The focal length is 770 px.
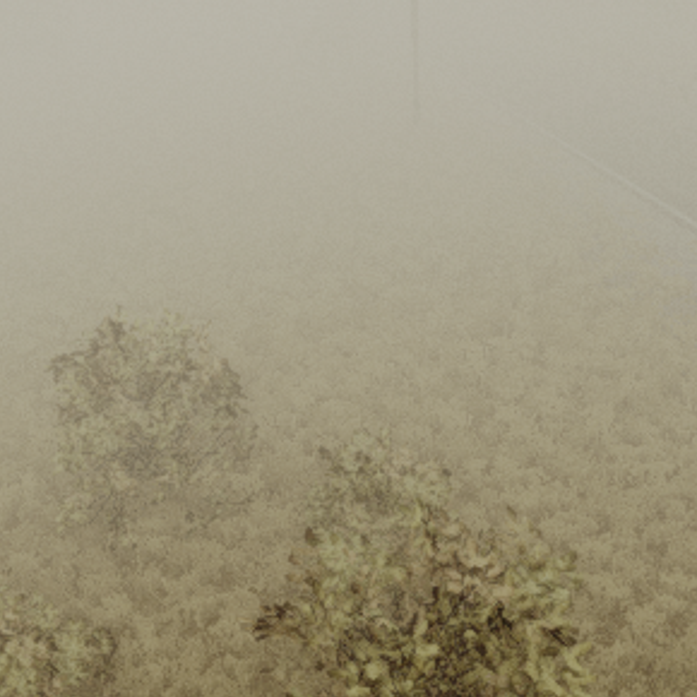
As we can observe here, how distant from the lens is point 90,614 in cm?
1008

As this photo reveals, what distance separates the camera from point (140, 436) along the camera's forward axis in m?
11.6

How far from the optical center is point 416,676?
6187 millimetres

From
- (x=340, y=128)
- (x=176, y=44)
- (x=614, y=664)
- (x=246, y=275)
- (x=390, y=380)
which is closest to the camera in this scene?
(x=614, y=664)

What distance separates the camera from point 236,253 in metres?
21.6

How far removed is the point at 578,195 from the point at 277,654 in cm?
1965

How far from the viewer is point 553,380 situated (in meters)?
14.9

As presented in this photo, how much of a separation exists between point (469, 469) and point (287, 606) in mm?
6651

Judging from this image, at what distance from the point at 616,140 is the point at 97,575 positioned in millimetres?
26563

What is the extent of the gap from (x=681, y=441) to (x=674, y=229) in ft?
34.8

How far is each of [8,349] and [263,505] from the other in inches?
320

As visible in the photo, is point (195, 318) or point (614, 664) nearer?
point (614, 664)

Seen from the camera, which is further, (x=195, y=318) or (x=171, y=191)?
(x=171, y=191)

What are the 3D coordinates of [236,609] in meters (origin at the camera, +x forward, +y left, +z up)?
(9.94, 1.48, -3.40)

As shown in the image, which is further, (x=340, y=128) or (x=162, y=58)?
(x=162, y=58)

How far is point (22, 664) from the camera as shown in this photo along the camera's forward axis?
7.31 meters

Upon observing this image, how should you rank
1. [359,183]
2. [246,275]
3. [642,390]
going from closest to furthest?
[642,390] < [246,275] < [359,183]

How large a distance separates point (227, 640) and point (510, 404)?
265 inches

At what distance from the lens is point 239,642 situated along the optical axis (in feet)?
31.2
